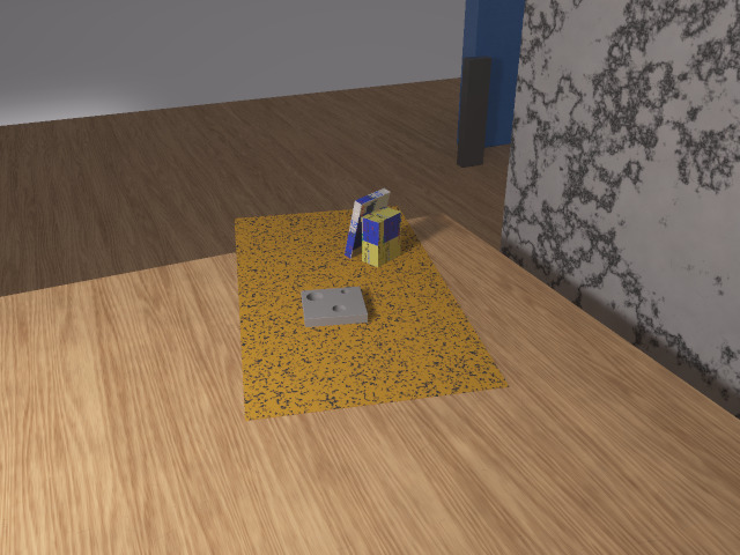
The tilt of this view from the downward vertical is 62°.
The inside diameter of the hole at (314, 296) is 3 centimeters.
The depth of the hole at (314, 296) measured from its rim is 1 centimeter.
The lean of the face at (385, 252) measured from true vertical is 0°.
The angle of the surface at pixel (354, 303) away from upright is 90°.
